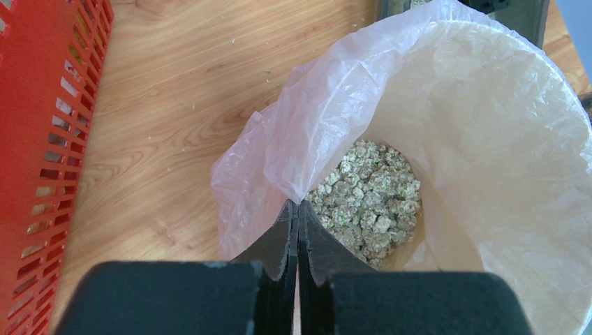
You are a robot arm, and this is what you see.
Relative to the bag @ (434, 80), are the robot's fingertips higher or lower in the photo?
Lower
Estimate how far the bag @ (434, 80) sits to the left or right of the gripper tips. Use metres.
Right: 0.108 m
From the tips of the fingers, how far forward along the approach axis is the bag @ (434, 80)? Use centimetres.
12.8 cm
